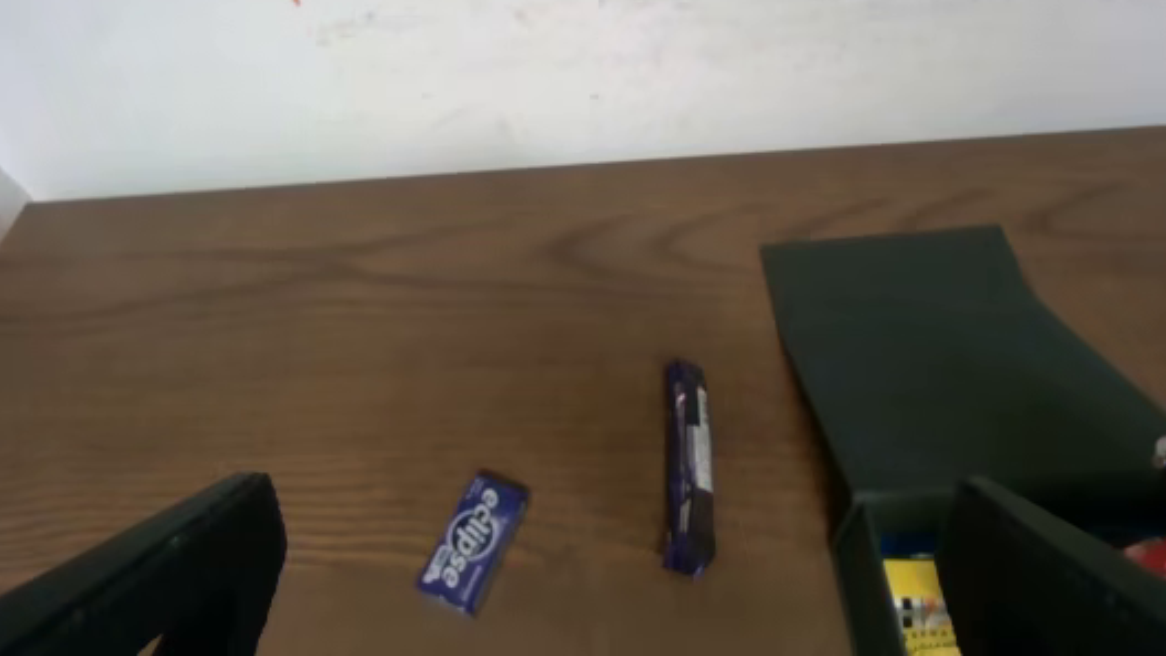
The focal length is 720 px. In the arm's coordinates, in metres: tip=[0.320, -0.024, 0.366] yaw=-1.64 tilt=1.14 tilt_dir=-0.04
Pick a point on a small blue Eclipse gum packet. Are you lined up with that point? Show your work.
Small blue Eclipse gum packet: pixel (462, 564)
Spot straight below the gripper: below the image
Error right in the image ~ -0.105 m
Error up in the image ~ 0.095 m
Image right, in the arm's axes = (cos(yaw), sin(yaw)) = (cos(-1.64), sin(-1.64)) = (-0.069, -0.998)
Image up, in the arm's axes = (-sin(yaw), cos(yaw)) = (0.998, -0.069)
Move = error right * image right + error up * image up = -0.105 * (-0.069, -0.998) + 0.095 * (0.998, -0.069) = (0.102, 0.098) m
New position = tip + move = (0.320, -0.024) + (0.102, 0.098) = (0.422, 0.074) m
Distance to move = sqrt(0.102**2 + 0.098**2) = 0.141 m
Lined up (within 0.02 m)? 0.141 >= 0.02, so no
